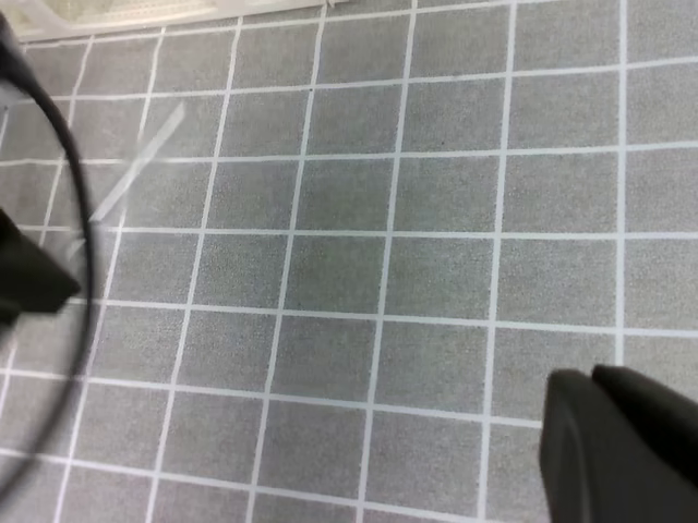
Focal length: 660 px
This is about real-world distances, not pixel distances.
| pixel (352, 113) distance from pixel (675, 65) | 14.0 centimeters |
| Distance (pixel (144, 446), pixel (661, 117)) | 26.4 centimeters |
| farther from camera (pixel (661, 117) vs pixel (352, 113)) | pixel (352, 113) |
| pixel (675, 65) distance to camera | 27.9 centimeters |
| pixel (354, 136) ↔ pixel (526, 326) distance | 12.0 centimeters |
